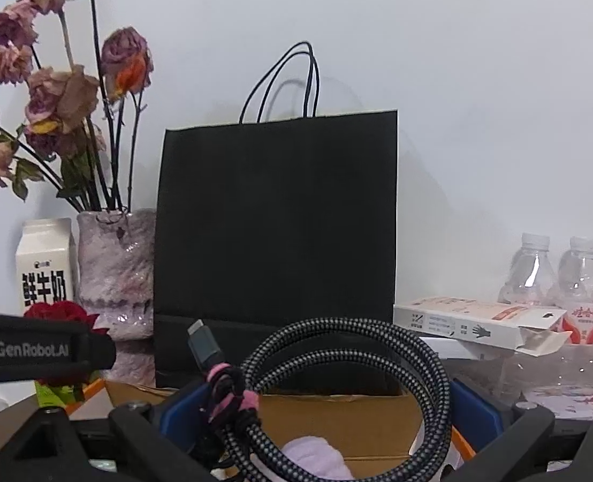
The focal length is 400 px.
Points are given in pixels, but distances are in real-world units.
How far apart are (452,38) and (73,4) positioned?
674 mm

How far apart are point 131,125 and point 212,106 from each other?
0.442 ft

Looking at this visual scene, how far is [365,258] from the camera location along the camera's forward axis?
0.336m

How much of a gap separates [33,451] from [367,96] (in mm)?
463

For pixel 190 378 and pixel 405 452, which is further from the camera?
pixel 190 378

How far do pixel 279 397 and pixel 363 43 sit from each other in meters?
0.412

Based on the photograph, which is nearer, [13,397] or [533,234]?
[533,234]

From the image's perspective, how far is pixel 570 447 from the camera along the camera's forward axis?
65mm

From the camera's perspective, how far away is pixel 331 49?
0.457 m

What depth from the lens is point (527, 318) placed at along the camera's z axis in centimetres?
29.2

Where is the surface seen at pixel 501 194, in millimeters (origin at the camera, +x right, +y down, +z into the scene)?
(231, -59, 410)

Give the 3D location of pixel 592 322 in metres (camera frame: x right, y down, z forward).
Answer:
(0.316, 0.079, 0.334)

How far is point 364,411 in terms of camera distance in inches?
12.93

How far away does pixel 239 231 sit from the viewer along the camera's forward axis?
37.8cm

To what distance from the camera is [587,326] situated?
335 mm

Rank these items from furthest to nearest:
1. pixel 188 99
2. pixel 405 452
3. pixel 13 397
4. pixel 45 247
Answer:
pixel 13 397, pixel 188 99, pixel 45 247, pixel 405 452

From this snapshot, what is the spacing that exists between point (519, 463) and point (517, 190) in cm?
41.9

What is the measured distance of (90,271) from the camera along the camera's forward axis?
0.409 meters

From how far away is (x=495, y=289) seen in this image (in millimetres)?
415

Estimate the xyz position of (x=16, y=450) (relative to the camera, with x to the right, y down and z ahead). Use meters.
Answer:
(-0.061, 0.041, 0.059)

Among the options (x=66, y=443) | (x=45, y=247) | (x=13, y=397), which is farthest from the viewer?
(x=13, y=397)

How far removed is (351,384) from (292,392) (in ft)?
0.187
